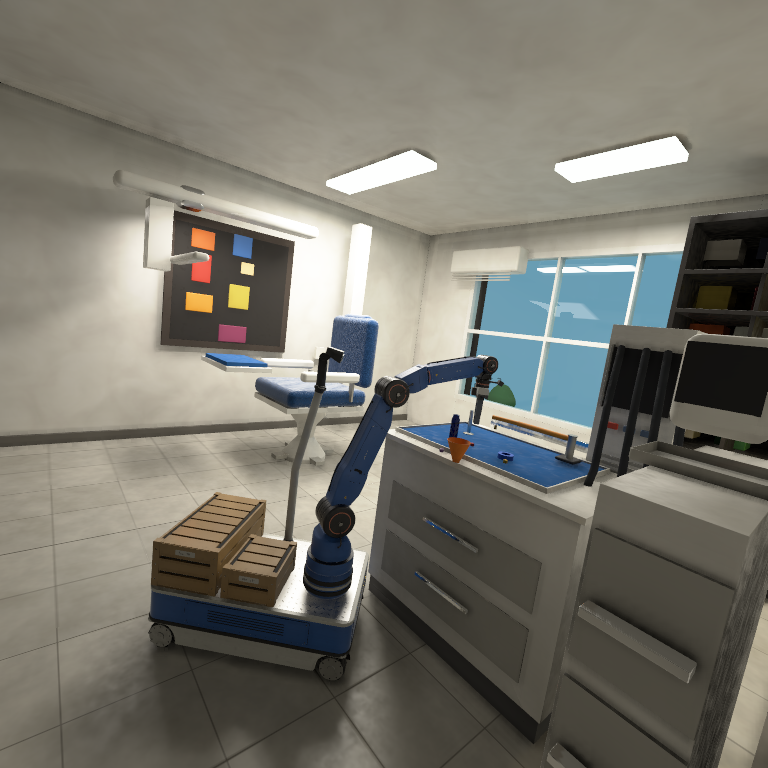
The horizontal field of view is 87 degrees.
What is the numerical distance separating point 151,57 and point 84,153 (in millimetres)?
1457

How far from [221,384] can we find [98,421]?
117.8 cm

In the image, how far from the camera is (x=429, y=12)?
186.2 cm

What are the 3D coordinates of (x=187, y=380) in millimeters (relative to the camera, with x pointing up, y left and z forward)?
(37, 2082, 4293)

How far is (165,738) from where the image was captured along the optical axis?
4.320 ft

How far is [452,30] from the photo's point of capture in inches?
76.89

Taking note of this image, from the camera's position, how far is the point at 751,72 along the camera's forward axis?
1.975 meters

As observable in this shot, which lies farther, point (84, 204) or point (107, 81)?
point (84, 204)

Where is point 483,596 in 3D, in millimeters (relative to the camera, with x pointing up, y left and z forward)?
(-844, -395, 1609)

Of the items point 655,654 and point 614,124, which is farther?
point 614,124

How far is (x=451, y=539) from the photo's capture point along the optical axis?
1730 millimetres

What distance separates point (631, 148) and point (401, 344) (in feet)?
12.460

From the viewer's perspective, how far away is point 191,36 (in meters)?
2.244

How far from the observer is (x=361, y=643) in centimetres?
181.3

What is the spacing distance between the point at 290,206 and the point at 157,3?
8.616ft

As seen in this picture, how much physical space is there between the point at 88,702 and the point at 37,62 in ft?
12.268

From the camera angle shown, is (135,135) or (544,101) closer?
(544,101)

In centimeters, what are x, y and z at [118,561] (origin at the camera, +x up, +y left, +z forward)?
(-94.4, 141.2, 215.5)

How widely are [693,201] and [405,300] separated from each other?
135.91 inches

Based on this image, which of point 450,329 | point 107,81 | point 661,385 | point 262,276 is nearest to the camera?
point 661,385

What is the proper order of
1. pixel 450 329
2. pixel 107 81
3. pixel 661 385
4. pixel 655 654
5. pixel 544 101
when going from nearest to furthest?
pixel 655 654, pixel 661 385, pixel 544 101, pixel 107 81, pixel 450 329

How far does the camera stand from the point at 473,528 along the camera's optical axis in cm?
164.3

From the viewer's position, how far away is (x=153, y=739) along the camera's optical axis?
1309 mm
